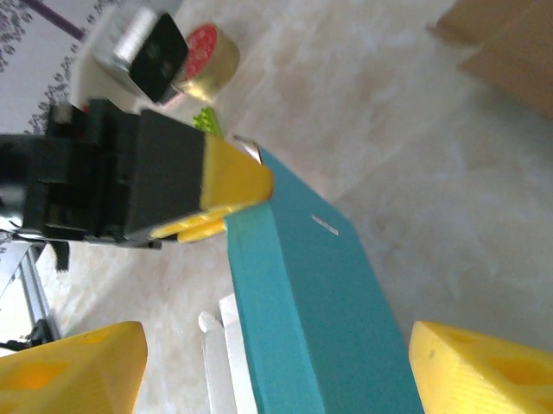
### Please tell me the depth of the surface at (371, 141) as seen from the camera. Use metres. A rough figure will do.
The surface at (371, 141) sits about 0.30 metres away.

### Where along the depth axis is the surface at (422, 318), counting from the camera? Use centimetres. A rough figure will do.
It's about 23 centimetres away.

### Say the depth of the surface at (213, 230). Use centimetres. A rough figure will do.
The depth is 19 centimetres.

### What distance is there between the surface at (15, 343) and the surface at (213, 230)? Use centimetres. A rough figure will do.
About 51 centimetres apart.

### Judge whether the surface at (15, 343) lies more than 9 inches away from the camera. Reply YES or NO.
YES

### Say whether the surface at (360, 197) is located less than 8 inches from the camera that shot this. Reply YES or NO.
NO

